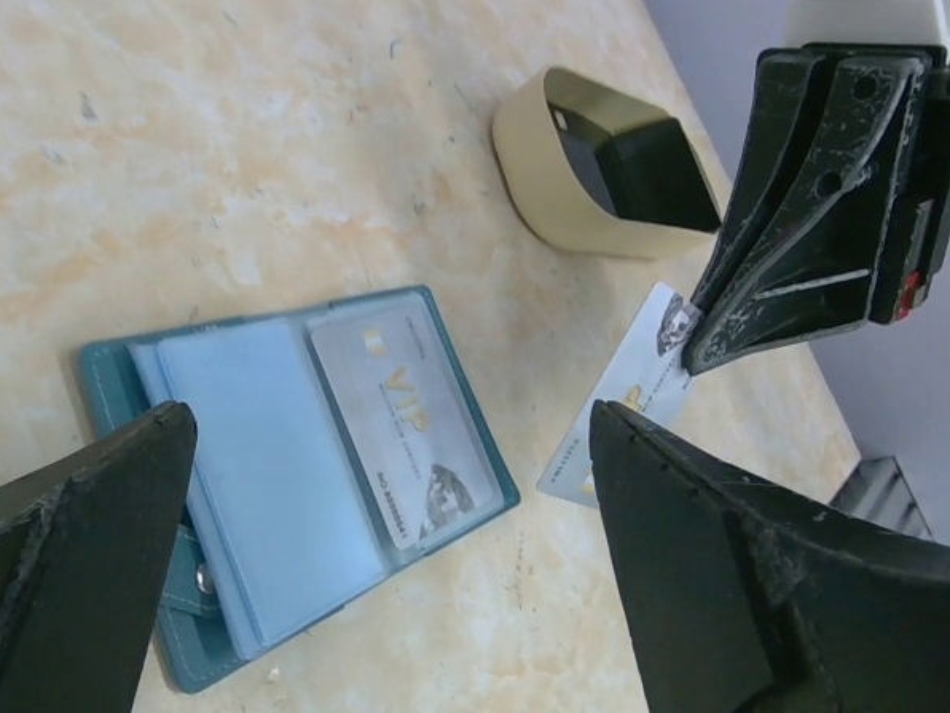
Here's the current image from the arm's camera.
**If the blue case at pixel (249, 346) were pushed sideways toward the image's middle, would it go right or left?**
right

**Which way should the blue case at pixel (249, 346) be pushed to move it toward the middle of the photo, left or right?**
right

